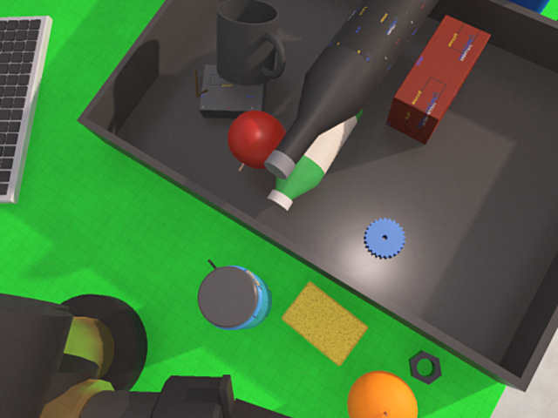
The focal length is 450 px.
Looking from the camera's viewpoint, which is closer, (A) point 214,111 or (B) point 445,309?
(B) point 445,309

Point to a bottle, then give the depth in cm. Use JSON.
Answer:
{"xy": [349, 73], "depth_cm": 48.3}

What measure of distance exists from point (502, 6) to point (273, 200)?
368 mm

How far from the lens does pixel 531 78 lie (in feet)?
1.97

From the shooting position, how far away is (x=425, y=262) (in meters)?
0.56

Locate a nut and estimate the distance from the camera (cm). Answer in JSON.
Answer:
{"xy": [434, 370], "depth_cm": 51.8}

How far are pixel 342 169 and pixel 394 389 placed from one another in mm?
276

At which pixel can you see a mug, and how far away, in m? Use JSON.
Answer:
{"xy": [248, 42], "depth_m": 0.538}

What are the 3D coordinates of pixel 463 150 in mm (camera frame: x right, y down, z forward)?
(240, -77, 588)

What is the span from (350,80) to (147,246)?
1.114 feet

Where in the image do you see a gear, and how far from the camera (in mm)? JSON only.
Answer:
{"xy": [386, 232], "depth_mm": 554}

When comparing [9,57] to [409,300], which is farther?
[9,57]

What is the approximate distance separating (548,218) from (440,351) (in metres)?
0.21

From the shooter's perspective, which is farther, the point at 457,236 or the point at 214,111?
the point at 214,111

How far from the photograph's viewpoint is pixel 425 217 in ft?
1.88

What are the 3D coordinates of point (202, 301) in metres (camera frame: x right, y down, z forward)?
(-0.080, 0.097, 0.471)

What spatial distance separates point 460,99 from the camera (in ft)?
1.98

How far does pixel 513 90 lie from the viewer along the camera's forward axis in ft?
1.97

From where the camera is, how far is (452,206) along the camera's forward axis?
57.1cm

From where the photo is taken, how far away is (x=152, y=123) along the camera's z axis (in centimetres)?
64.9

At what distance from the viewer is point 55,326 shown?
32.8cm
